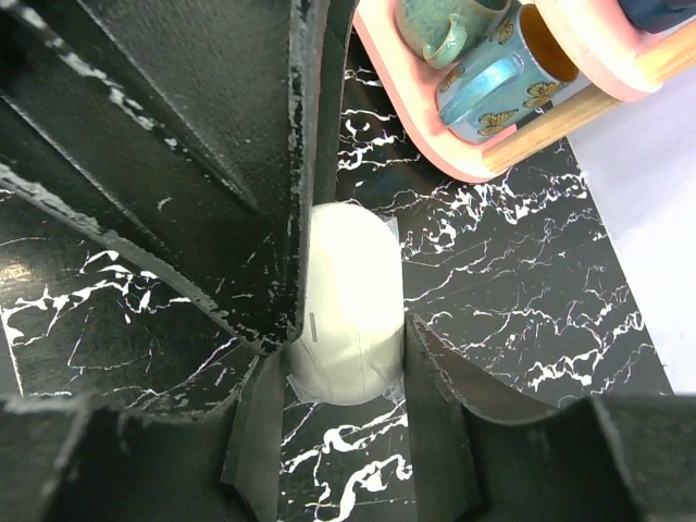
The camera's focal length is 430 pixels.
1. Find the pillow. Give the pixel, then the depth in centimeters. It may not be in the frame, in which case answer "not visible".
not visible
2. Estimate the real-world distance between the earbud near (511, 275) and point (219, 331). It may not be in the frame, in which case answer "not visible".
not visible
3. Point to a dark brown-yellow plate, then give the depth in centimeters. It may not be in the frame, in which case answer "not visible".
not visible
4. Find the pink rack and give the pixel. It may not be in the frame, in which case answer "not visible".
(419, 117)
5. farther from camera: point (110, 135) or the black marbled worktop near (512, 283)? It may not be in the frame, in which case answer "not visible".
the black marbled worktop near (512, 283)
